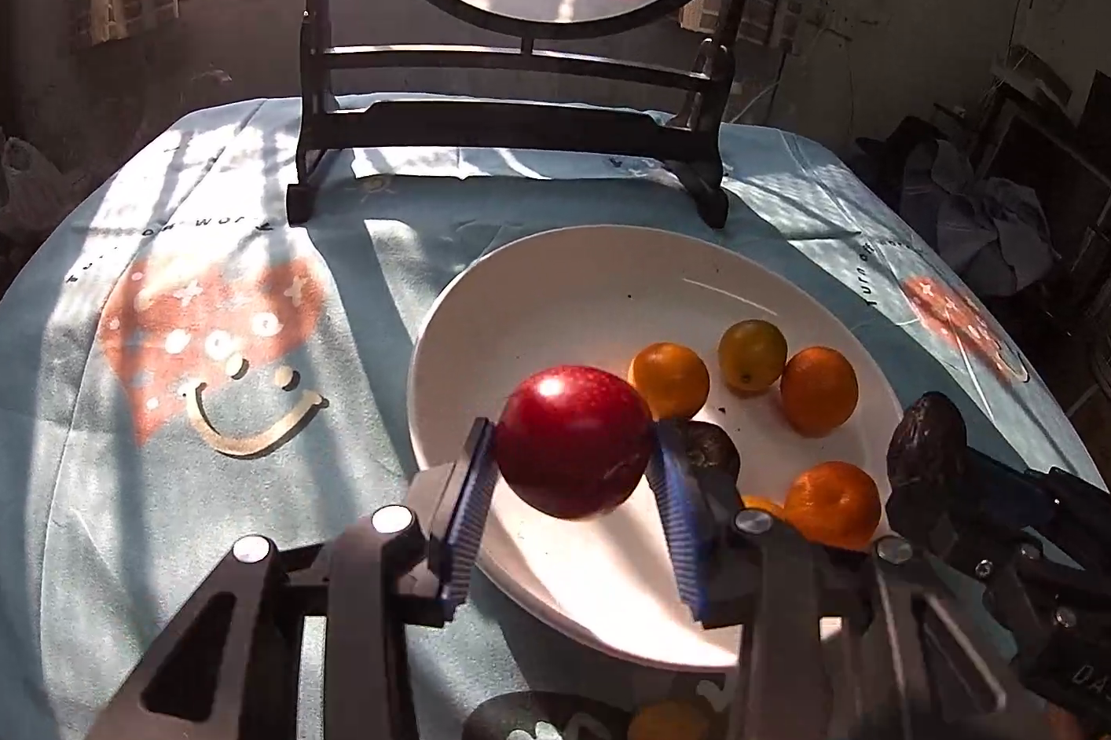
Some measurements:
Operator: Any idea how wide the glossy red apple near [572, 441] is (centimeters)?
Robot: 3.6
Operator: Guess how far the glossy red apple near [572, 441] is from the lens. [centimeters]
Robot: 10.2
